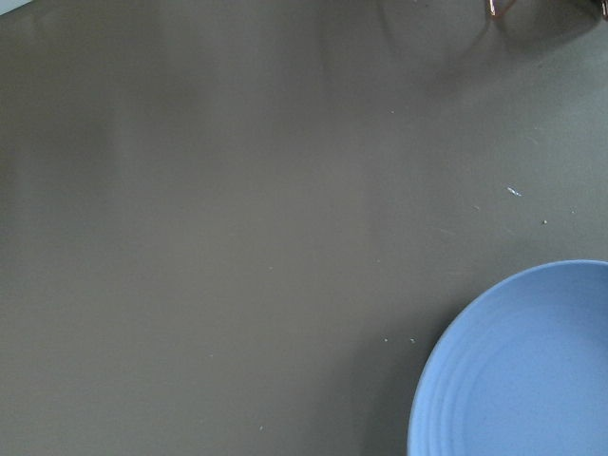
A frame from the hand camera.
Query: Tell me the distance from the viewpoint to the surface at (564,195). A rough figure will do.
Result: 31 centimetres.
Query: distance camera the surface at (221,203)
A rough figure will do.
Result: 29 centimetres.
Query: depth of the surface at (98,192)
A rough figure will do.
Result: 29 centimetres.
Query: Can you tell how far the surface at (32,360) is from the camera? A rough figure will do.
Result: 27 centimetres.
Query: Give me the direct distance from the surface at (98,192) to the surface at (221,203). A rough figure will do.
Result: 8 centimetres.
